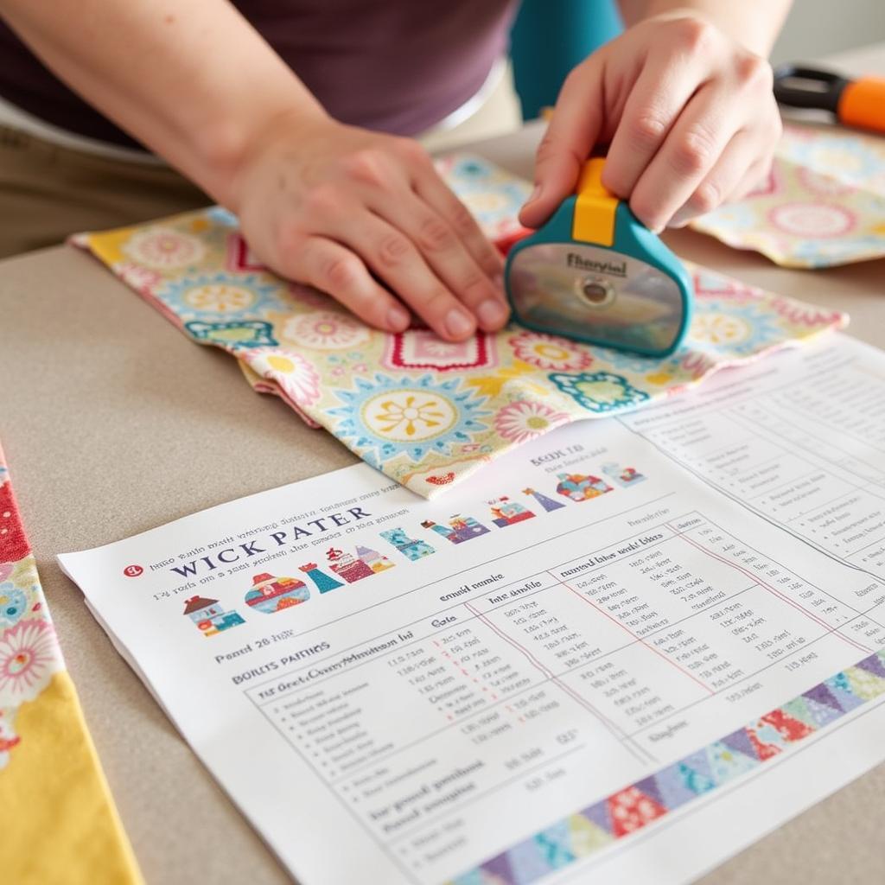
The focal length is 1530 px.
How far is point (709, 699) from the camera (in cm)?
47.2
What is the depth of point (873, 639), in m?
0.492
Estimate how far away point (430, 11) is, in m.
0.841
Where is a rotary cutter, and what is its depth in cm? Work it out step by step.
Location: (600, 276)
Opposite edges: (532, 233), (685, 331)
Size in pixels = √((685 - 532)² + (331 - 233)²) = 182 px
True size ≈ 7.4 cm
Depth = focal length × true size / size in pixels = 1530 × 7.4 / 182 = 62.2 cm
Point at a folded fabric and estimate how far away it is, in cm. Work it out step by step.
Location: (414, 368)
Opposite edges: (74, 241), (839, 326)
Size in pixels = √((839 - 74)² + (326 - 241)²) = 770 px
True size ≈ 31.5 cm
Depth = focal length × true size / size in pixels = 1530 × 31.5 / 770 = 62.6 cm
